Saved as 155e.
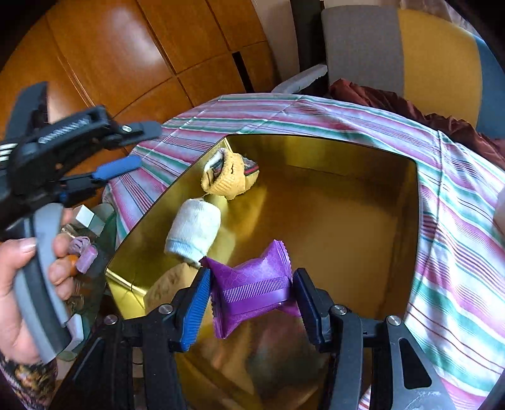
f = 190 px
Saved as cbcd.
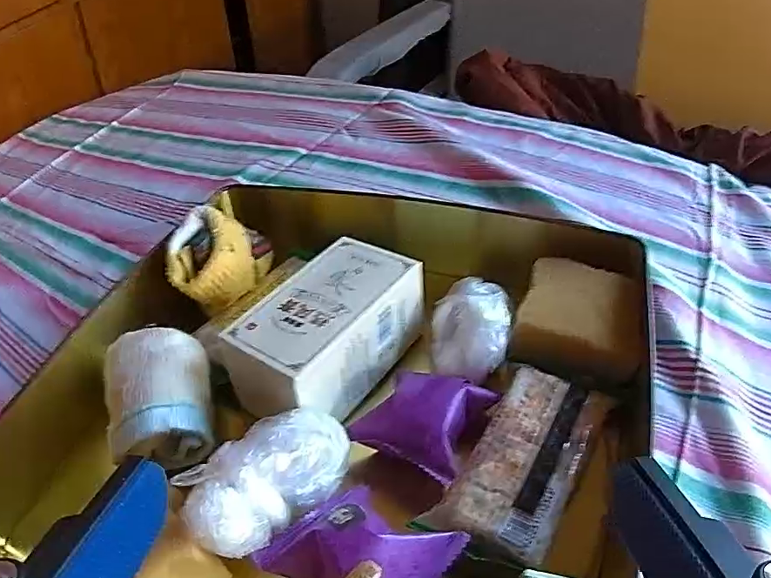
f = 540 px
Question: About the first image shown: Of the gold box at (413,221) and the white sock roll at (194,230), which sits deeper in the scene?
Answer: the white sock roll

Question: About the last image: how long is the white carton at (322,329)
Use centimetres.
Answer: 10.9 centimeters

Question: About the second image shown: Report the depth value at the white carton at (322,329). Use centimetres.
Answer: 23.1 centimeters

